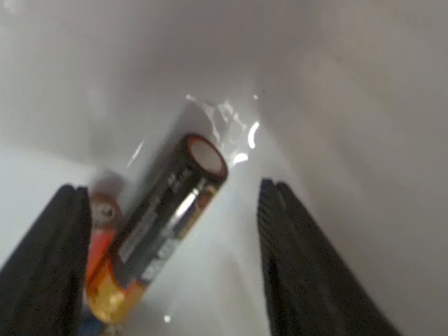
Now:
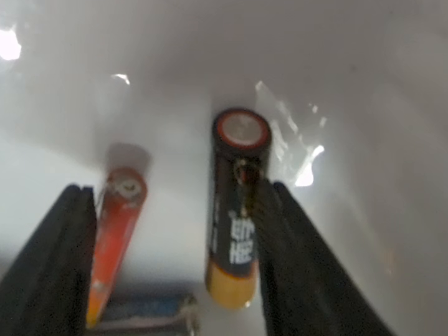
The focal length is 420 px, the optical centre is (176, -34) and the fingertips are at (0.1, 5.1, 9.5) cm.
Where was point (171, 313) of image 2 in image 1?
[95, 334]
